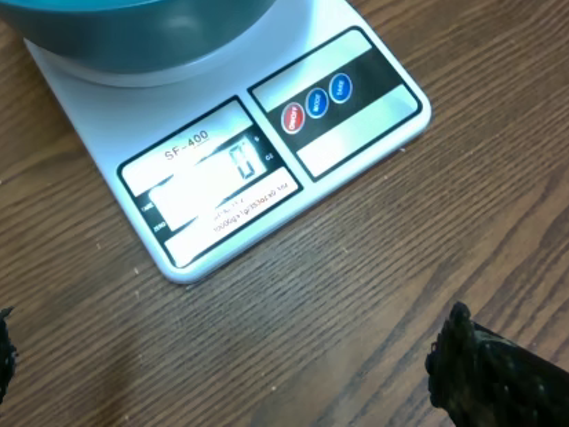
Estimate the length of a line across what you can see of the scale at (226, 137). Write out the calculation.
Actual size ≈ 15.0 cm
Opposite edges: (100, 168), (357, 14)
Size in the image = √((357 - 100)² + (168 - 14)²) = 300 px
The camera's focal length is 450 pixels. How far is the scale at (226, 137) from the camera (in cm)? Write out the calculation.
Distance = focal length × actual size / size in the image = 450 × 15.0 / 300 = 22.5 cm
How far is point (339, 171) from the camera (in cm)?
20.7
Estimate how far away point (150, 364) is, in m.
0.195
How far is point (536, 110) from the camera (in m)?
0.228
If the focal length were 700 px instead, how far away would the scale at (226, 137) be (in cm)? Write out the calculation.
Distance = focal length × actual size / size in the image = 700 × 15.0 / 300 = 35.0 cm
